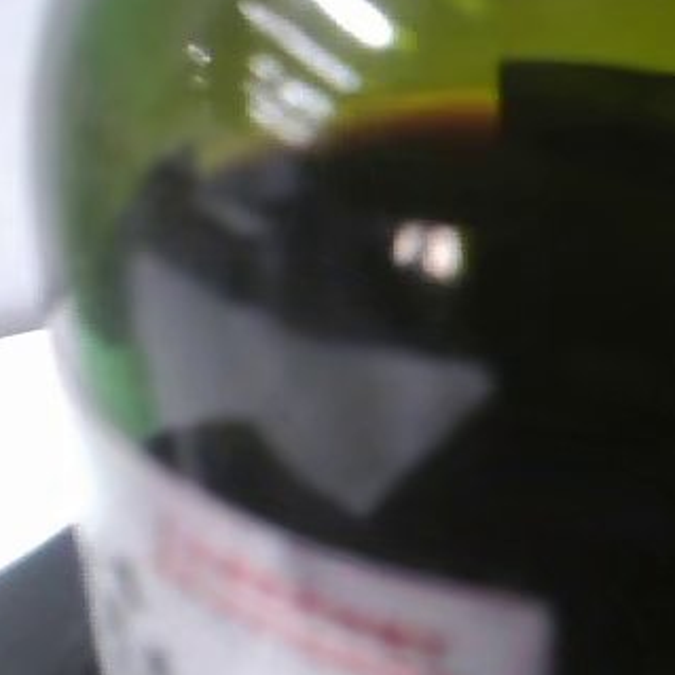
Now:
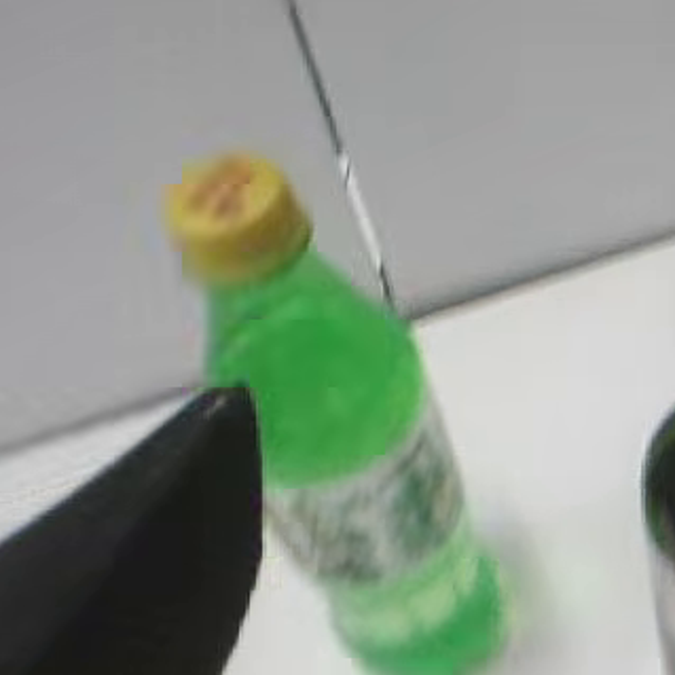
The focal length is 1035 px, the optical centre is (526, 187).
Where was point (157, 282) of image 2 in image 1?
out of view
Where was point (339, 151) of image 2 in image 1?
out of view
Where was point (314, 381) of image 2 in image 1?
out of view
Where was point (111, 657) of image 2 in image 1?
on the gripper
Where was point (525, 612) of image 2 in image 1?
out of view
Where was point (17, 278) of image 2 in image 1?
out of view
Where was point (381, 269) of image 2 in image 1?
out of view
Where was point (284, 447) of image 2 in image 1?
out of view
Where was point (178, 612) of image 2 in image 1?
on the gripper
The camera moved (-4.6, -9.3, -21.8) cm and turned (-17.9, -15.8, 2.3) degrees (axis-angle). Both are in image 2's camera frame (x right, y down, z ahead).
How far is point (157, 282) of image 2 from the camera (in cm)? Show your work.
In image 1: out of view, so can't triangulate
Estimated depth ≈ 44.5 cm
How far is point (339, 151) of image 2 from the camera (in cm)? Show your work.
In image 1: out of view, so can't triangulate
Estimated depth ≈ 44.0 cm
